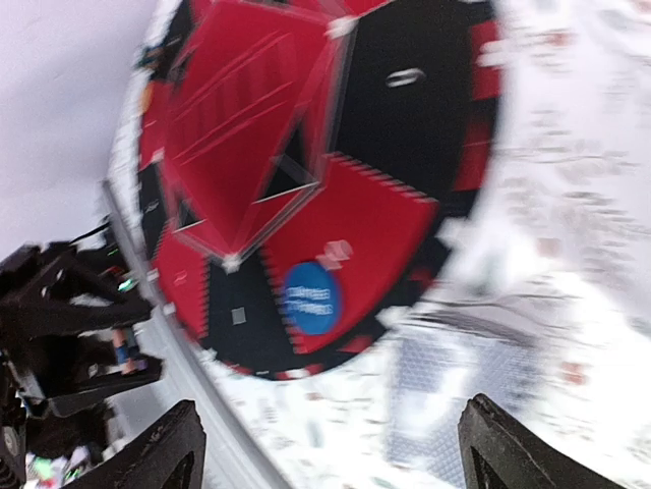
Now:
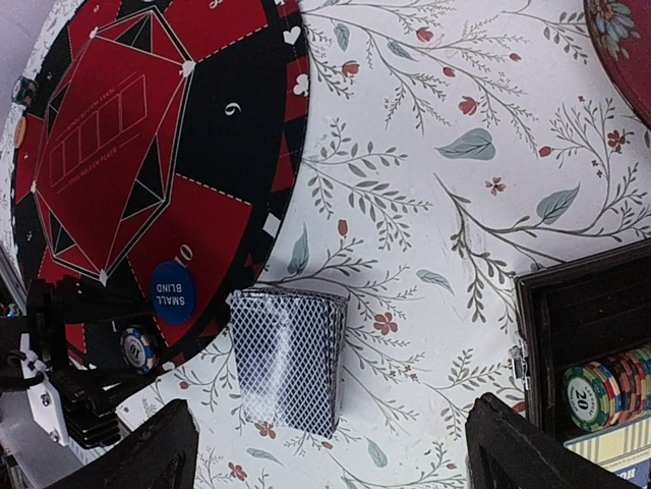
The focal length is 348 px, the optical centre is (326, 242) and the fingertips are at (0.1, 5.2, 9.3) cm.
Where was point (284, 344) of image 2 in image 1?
[455, 388]
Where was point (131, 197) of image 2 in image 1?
[269, 176]
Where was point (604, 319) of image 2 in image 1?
out of view
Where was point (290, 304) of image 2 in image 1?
[474, 344]
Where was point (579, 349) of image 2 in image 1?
out of view
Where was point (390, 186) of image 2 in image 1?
[615, 203]
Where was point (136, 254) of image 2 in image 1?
[274, 243]
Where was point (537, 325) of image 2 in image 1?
out of view
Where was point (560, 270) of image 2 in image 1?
out of view
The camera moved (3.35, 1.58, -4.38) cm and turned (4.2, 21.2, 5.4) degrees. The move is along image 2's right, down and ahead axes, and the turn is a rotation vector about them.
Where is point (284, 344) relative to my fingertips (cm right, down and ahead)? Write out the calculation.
Same point in image 1: (455, 388)
Lens distortion: too large to triangulate
Depth ≈ 18.7 cm
Right of the camera ≈ -2.4 cm
Down from the camera ≈ 5.7 cm
From the fingertips = (right, down, depth) − fingertips = (-2.4, 5.7, 18.7) − (0.1, 5.2, 9.3) = (-2.5, 0.5, 9.4) cm
Between the fingers? no
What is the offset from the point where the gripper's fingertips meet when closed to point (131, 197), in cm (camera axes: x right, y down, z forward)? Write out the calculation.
Same point in image 1: (269, 176)
Lens distortion: too large to triangulate
Depth ≈ 26.2 cm
Right of the camera ≈ -16.6 cm
Down from the camera ≈ -3.8 cm
From the fingertips = (right, down, depth) − fingertips = (-16.6, -3.8, 26.2) − (0.1, 5.2, 9.3) = (-16.7, -9.0, 16.9) cm
Between the fingers? no
